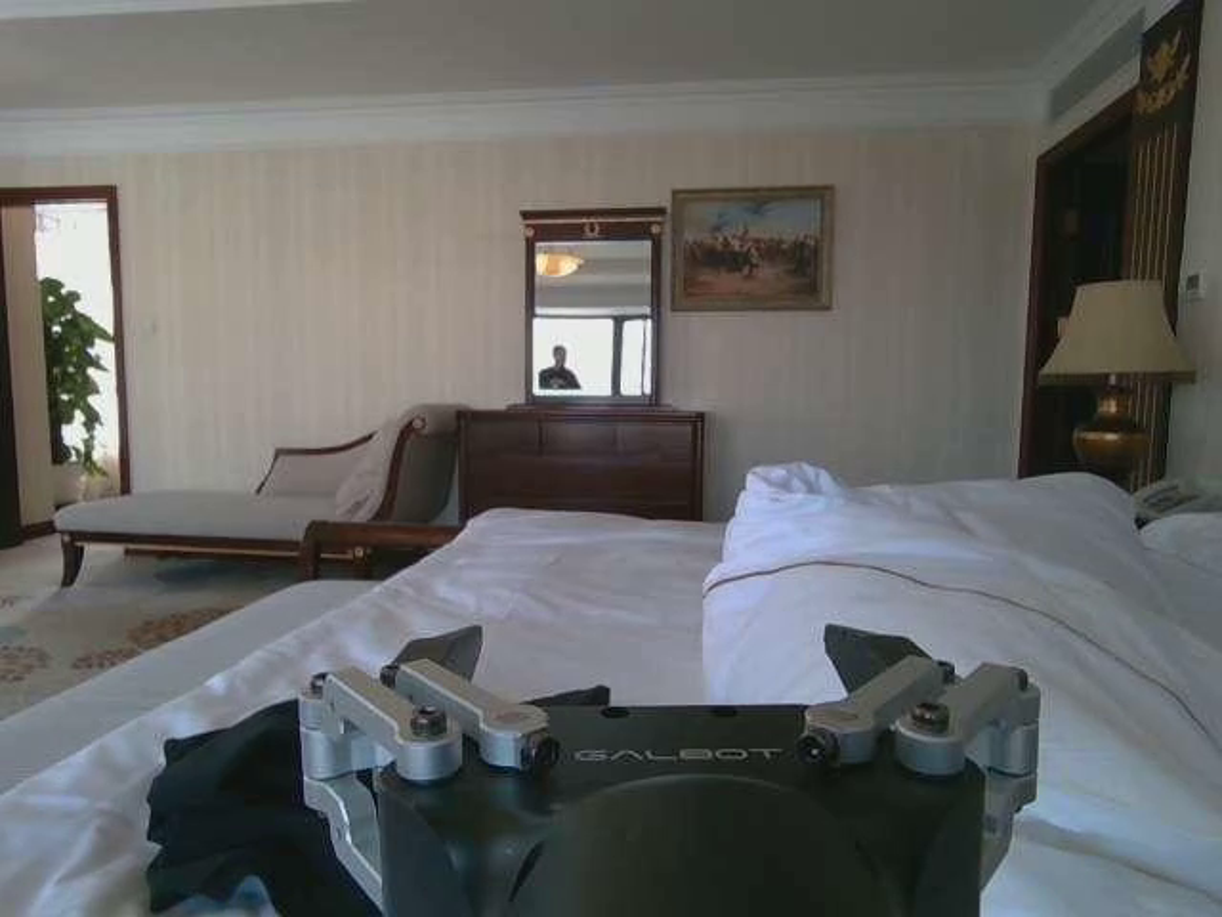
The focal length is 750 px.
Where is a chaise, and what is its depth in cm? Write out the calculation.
Location: (388, 476)
Edge pixels: (63, 567), (454, 455)
Apparent size = sqrt((454 - 63)**2 + (567 - 455)**2) = 407 px
True size ~ 193.3 cm
Depth = focal length * true size / apparent size = 750 * 193.3 / 407 = 356.2 cm
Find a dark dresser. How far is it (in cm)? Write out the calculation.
Location: (596, 459)
Edge pixels: (459, 463), (701, 463)
Apparent size = 701 - 459 = 242 px
True size ~ 112.9 cm
Depth = focal length * true size / apparent size = 750 * 112.9 / 242 = 349.9 cm
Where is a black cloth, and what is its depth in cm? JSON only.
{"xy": [231, 820], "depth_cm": 50.7}
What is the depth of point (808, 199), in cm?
367.6
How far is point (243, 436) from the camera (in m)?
4.147
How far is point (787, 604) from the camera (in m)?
0.654
